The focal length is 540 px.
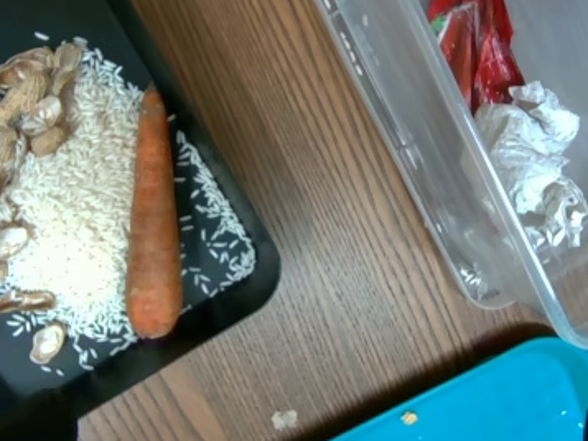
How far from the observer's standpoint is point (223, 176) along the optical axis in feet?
0.974

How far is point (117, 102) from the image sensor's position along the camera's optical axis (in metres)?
0.280

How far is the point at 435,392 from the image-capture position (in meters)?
0.327

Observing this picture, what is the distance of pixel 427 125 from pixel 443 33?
5.1 centimetres

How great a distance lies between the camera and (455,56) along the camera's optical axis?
0.288 metres

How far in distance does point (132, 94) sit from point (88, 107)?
0.074ft

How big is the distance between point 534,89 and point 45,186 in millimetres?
258

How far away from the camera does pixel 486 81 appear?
284 mm

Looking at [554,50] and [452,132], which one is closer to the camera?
[452,132]

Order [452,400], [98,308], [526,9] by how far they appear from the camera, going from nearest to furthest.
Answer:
[98,308]
[526,9]
[452,400]

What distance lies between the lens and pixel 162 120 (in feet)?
0.920

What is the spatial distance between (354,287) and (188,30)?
0.561 feet

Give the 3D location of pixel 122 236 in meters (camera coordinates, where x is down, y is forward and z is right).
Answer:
(0.008, 0.285, -0.088)

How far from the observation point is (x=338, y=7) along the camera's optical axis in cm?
29.8

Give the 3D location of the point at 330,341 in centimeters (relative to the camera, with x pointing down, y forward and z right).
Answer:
(7.3, 32.0, 2.2)

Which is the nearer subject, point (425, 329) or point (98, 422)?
point (98, 422)

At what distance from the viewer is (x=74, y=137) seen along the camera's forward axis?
0.909 ft

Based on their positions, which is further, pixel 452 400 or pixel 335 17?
pixel 452 400

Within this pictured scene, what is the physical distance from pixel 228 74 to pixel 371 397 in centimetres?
21.0

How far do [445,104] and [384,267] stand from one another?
0.430 feet

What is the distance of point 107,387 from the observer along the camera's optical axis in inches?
11.55

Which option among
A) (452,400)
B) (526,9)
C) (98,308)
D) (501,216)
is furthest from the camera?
(452,400)

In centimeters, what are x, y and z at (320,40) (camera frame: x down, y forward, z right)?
(-10.1, 30.1, 1.5)
